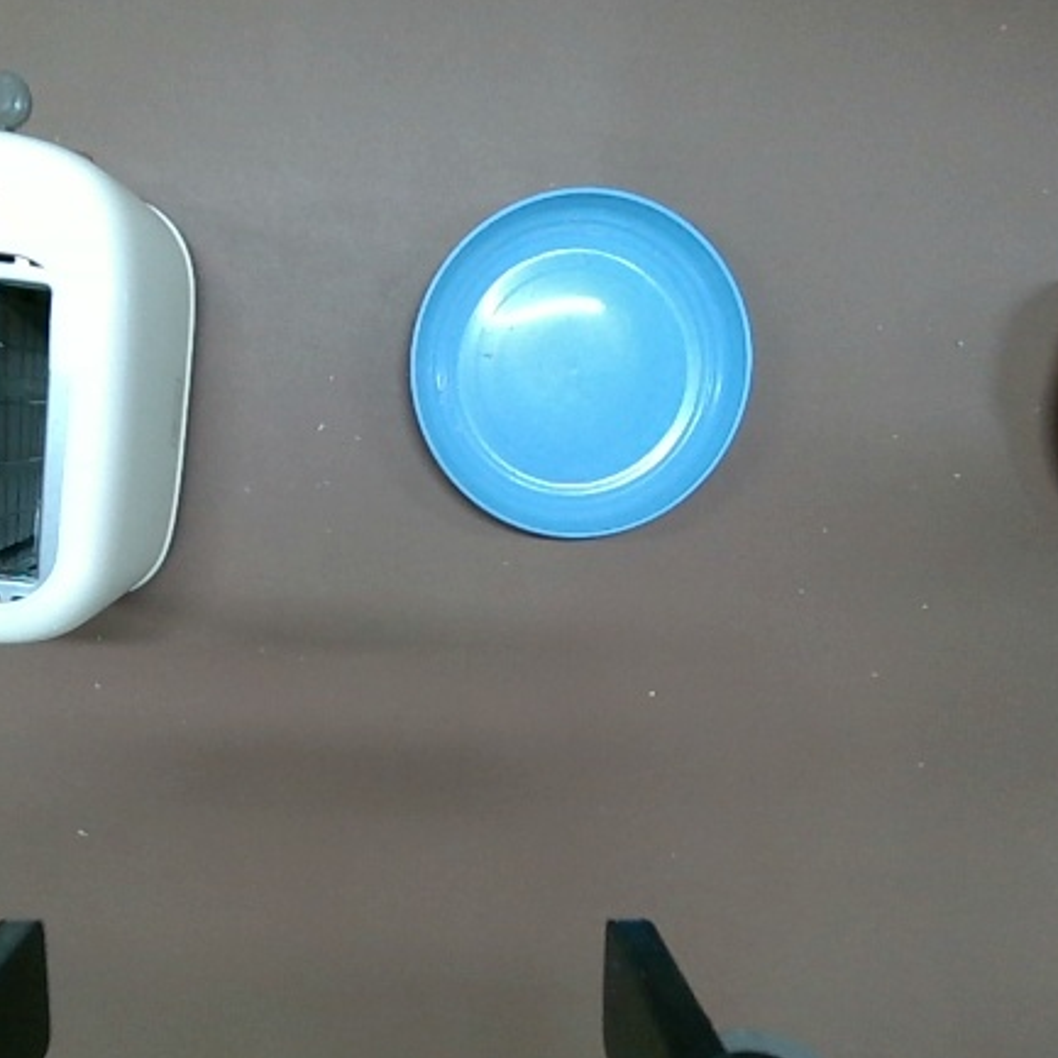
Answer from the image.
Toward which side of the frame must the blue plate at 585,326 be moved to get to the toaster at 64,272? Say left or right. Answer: Left
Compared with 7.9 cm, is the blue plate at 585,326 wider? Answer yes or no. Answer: Yes
